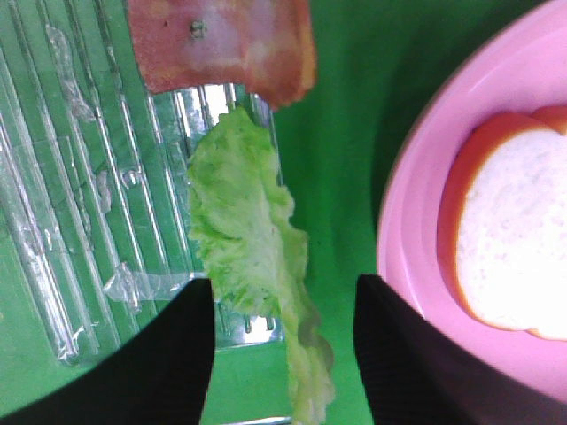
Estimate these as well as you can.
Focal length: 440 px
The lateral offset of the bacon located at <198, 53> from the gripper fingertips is 3.2 cm left.
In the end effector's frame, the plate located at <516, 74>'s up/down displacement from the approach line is 5.5 cm up.
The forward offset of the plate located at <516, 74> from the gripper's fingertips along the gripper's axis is 7.5 cm.
